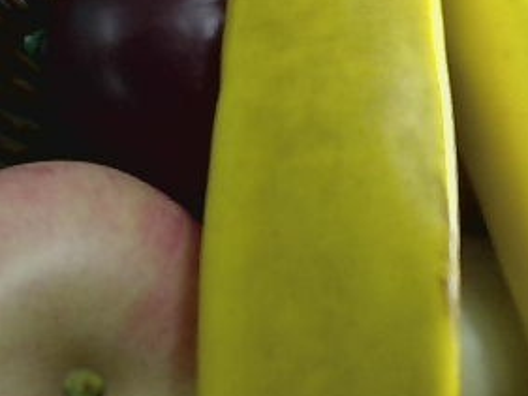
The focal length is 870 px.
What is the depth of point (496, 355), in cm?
15.4
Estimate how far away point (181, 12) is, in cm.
17.9
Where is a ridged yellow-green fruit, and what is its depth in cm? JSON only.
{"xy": [327, 383], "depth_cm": 11.6}
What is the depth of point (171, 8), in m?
0.180
